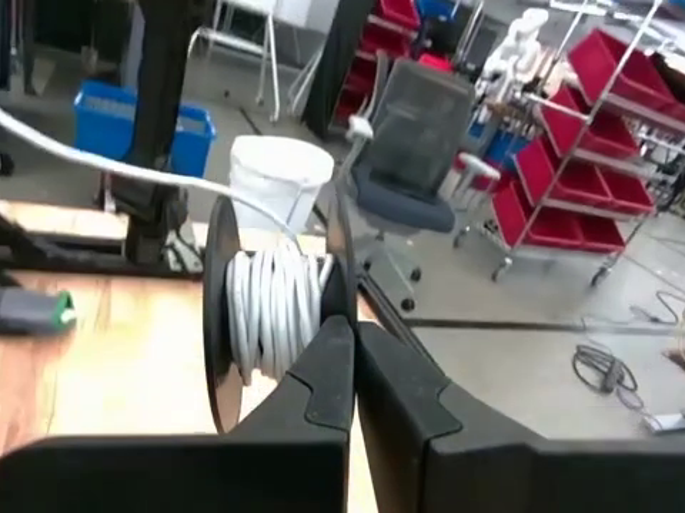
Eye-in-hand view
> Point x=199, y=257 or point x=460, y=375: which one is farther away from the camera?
Point x=460, y=375.
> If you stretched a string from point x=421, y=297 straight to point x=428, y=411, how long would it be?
Approx. 8.5 feet.
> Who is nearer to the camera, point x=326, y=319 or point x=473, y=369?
Point x=326, y=319.
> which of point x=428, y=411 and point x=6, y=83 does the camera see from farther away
Point x=6, y=83.
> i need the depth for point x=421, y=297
Approx. 8.6 feet.
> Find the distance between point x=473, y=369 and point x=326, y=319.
Approx. 7.3 feet.
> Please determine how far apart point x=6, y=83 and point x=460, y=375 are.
Approx. 8.4 feet.
